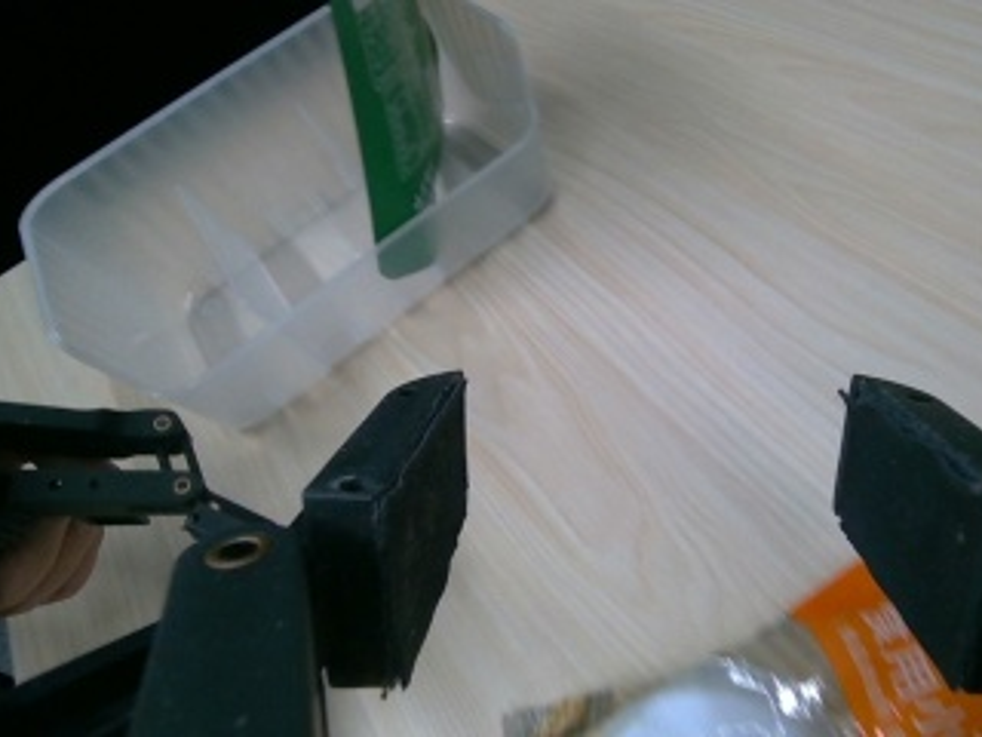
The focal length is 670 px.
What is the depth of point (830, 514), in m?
0.239
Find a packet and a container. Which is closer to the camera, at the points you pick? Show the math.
Packet: at (385, 32), depth ≈ 27.1 cm
Container: at (216, 290), depth ≈ 40.5 cm
Compare the depths: 27.1 < 40.5
Closer to the camera: packet
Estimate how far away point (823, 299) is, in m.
0.288
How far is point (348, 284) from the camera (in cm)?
30.8
